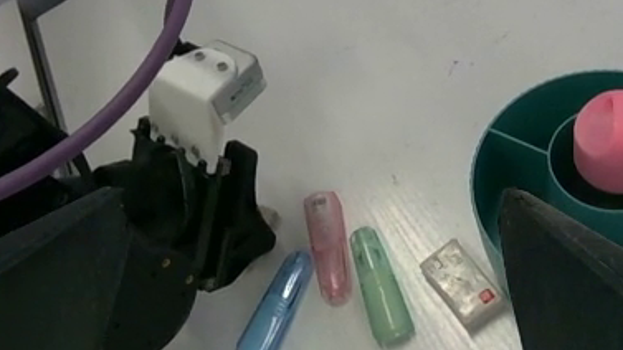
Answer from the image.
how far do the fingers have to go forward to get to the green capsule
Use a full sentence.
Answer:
The approach-axis offset between the TCP and the green capsule is 0.118 meters.
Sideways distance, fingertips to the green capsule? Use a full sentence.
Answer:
With respect to the gripper tips, the lateral displacement of the green capsule is 0.033 meters to the right.
